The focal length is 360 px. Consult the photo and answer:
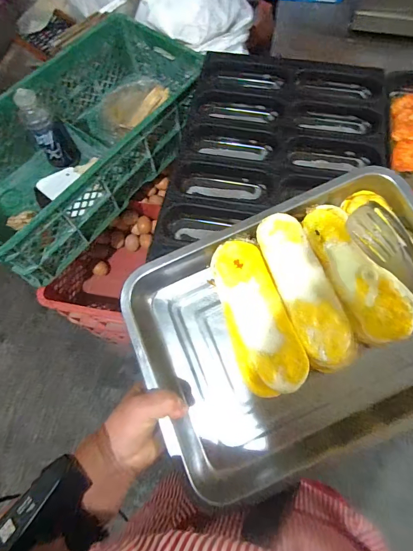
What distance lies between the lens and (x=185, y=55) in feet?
2.814

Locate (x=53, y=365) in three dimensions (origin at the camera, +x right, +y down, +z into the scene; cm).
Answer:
(-53.7, 31.0, 135.3)

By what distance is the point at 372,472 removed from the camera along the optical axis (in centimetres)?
114.3

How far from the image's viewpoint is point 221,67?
2.535 feet

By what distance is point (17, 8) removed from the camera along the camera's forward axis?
1.922 m

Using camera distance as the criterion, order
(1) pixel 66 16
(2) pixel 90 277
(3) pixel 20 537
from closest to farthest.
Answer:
(3) pixel 20 537 → (2) pixel 90 277 → (1) pixel 66 16

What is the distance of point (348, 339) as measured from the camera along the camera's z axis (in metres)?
0.342

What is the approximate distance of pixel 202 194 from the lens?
0.678 m

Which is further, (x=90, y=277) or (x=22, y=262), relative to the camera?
(x=90, y=277)

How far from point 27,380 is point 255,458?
1.171m

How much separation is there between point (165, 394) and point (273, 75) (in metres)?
0.731

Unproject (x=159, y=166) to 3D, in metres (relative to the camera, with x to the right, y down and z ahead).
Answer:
(-0.118, -0.286, 0.913)

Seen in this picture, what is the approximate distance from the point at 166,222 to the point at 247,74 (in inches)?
16.58

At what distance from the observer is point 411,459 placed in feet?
3.838

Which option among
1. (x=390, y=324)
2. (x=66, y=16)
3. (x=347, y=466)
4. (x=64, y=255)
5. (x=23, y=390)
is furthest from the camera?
(x=66, y=16)

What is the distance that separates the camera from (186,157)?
70.6cm

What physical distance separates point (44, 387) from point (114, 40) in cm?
115.1

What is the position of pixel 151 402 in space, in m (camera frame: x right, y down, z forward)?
(-0.052, 0.123, 0.372)

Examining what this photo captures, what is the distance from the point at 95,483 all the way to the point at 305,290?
269 mm

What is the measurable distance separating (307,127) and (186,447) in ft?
2.117

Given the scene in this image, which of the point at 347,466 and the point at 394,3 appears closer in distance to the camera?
the point at 394,3

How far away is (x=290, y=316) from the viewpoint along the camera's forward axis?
13.80 inches

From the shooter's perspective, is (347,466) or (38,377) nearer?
(347,466)
